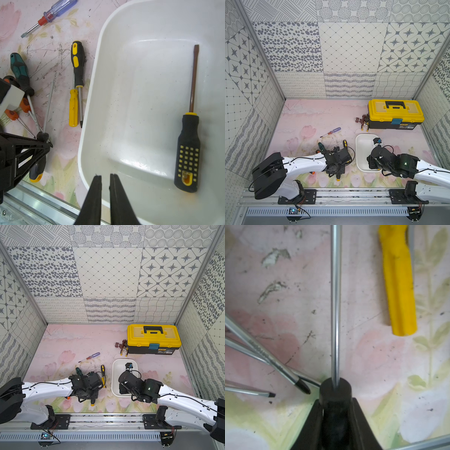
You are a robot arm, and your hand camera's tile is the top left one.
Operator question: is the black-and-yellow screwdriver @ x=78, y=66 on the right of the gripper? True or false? false
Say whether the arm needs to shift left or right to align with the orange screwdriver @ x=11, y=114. left
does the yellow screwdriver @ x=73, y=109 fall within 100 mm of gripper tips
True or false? false
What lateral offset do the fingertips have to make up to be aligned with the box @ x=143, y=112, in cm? right 6.4 cm
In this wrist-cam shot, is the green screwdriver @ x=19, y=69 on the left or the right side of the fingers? left
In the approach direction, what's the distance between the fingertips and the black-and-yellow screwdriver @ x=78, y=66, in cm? 18.9 cm
